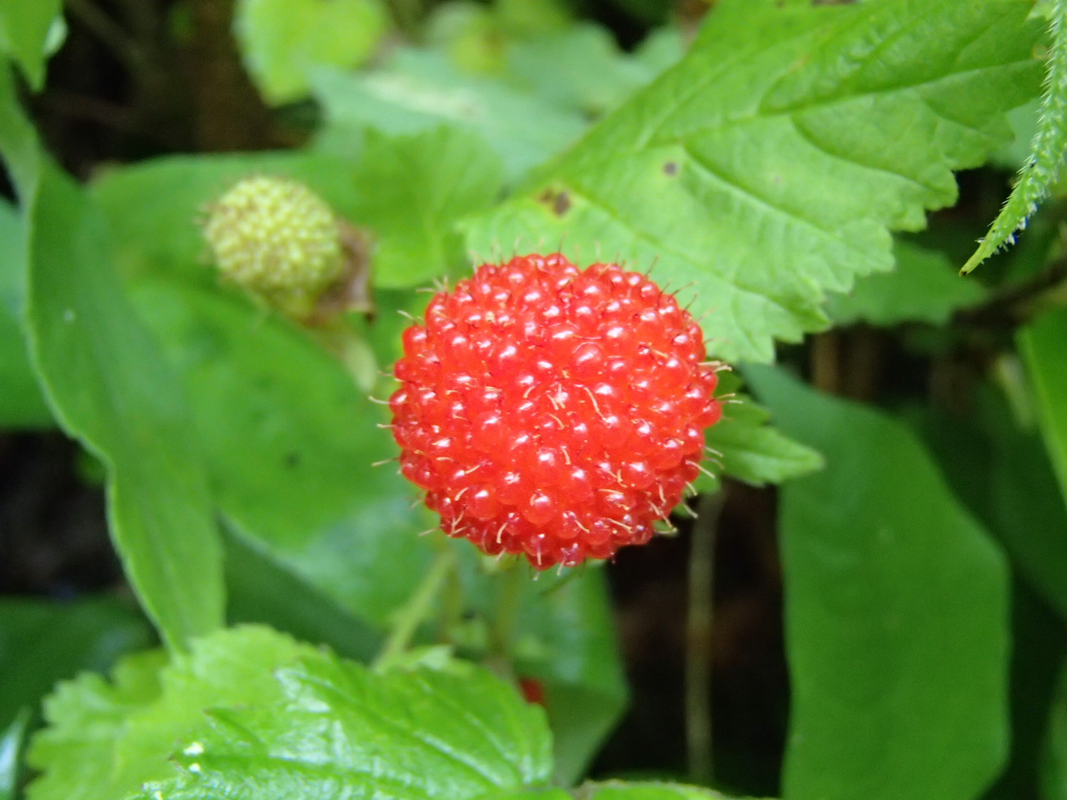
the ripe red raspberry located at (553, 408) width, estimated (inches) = 0.7
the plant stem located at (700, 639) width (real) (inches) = 0.1
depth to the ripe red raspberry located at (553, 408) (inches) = 3.3
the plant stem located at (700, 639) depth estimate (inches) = 5.4
